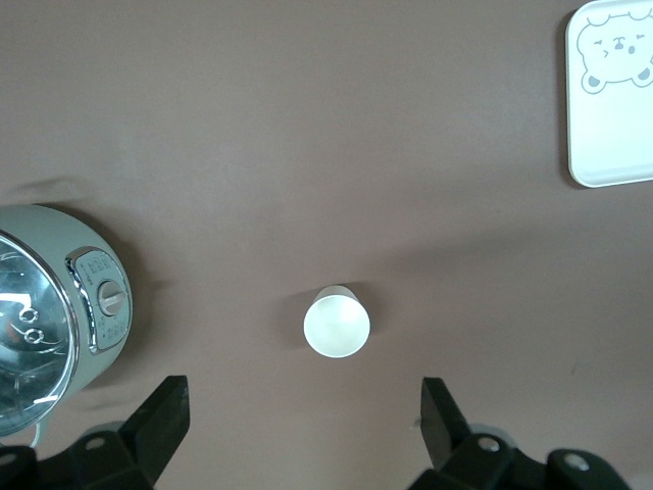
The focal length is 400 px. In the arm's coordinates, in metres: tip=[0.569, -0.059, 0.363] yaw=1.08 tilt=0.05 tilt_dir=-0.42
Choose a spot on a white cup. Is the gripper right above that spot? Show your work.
White cup: at (337, 322)
Where the gripper would land: (321, 258)
Error right in the picture ≈ 0.019 m
Error up in the picture ≈ -0.058 m
Picture right, in the arm's axes = (cos(yaw), sin(yaw)) = (cos(1.08), sin(1.08)) = (0.471, 0.882)
Picture up, in the arm's axes = (-sin(yaw), cos(yaw)) = (-0.882, 0.471)
Move = error right × picture right + error up × picture up = 0.019 × (0.471, 0.882) + (-0.058) × (-0.882, 0.471) = (0.060, -0.011) m
New position = tip + move = (0.569, -0.059) + (0.060, -0.011) = (0.629, -0.070) m
Distance to move = √(0.060² + (-0.011)²) = 0.061 m
Lined up (within 0.02 m)? 0.061 ≥ 0.02, so no
